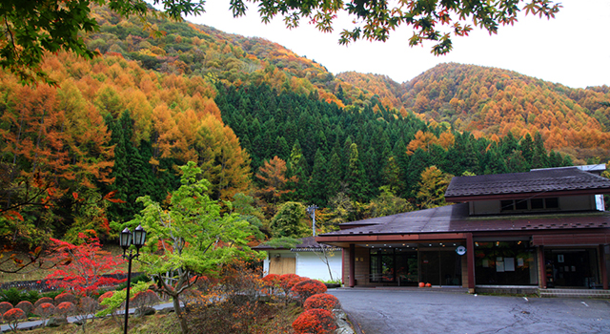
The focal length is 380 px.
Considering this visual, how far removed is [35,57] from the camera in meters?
3.61

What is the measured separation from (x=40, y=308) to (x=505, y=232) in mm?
17252

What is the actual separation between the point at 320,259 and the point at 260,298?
38.8 feet

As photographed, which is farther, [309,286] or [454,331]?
[309,286]

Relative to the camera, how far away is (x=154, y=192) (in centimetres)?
3559

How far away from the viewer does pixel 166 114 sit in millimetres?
41156

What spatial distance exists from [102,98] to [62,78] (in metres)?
3.82

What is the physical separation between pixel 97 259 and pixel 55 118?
50.2ft

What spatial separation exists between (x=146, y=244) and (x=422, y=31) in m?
9.52

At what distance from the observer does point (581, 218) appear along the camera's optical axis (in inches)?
593

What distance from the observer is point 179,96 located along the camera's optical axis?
186ft

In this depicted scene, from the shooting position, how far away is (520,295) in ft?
44.9

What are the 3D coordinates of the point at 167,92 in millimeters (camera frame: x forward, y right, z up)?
(55688, -20213, 10981)

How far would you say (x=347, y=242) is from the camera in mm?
17375

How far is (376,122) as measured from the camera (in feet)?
218

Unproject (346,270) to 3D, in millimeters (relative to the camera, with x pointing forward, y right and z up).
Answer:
(19516, 2132, -5319)

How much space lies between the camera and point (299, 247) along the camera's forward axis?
23.1 m

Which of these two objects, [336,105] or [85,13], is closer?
[85,13]

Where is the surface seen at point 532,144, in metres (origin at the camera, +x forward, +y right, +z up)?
(51.56, 30.89, 3.04)

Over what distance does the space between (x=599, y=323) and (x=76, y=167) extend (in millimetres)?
32634

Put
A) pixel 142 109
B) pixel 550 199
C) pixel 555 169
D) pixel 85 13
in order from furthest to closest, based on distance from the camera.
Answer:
pixel 142 109
pixel 555 169
pixel 550 199
pixel 85 13

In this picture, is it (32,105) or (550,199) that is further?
(32,105)

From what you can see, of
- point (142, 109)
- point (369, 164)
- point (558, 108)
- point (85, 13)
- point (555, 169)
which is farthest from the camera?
point (558, 108)
